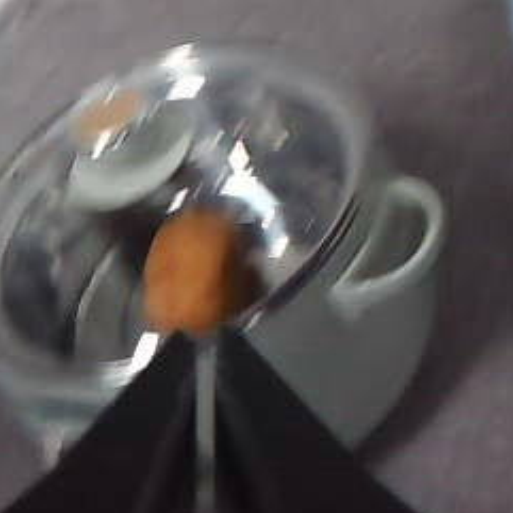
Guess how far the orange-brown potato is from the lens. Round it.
approximately 0.51 meters
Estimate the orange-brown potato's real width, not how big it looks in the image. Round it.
approximately 0.05 meters
